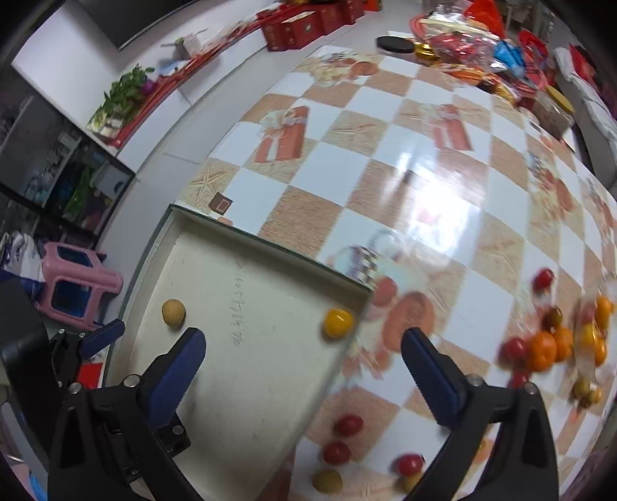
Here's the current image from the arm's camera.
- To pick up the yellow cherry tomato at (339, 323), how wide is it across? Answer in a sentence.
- The yellow cherry tomato at (339, 323) is roughly 21 millimeters across.
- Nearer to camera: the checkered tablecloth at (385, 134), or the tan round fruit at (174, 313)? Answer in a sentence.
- Of the checkered tablecloth at (385, 134) and the tan round fruit at (174, 313), the shallower in depth is the tan round fruit.
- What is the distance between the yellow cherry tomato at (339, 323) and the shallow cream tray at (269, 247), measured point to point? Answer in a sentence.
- The shallow cream tray at (269, 247) lies at a distance from the yellow cherry tomato at (339, 323) of about 77 millimeters.
